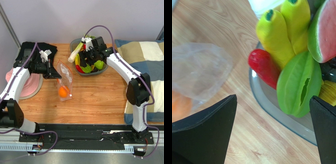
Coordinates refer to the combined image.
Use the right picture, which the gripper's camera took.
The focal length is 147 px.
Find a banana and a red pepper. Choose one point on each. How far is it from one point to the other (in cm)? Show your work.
Banana: at (282, 30), depth ≈ 15.9 cm
Red pepper: at (264, 67), depth ≈ 20.0 cm
Gap across the image ≈ 4.1 cm
Depth gap = 20.0 − 15.9 = 4.1 cm
Total distance = √(gap across the image² + depth gap²) = √(4.1² + 4.1²) = 5.8 cm
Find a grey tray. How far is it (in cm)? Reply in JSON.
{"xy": [272, 102], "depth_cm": 23.2}
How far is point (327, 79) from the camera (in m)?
0.26
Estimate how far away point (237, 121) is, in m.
0.33
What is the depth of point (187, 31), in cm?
33.5
